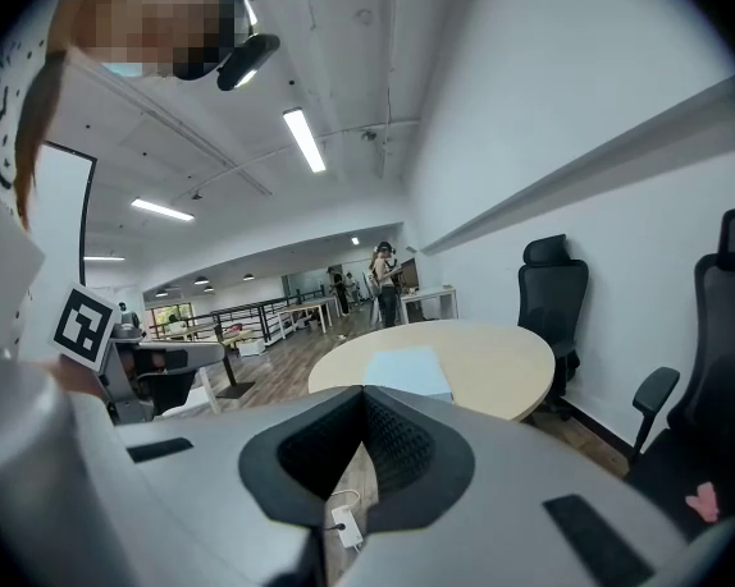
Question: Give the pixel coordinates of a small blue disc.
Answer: Can't see any small blue disc

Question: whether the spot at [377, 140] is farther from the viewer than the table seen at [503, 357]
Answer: Yes

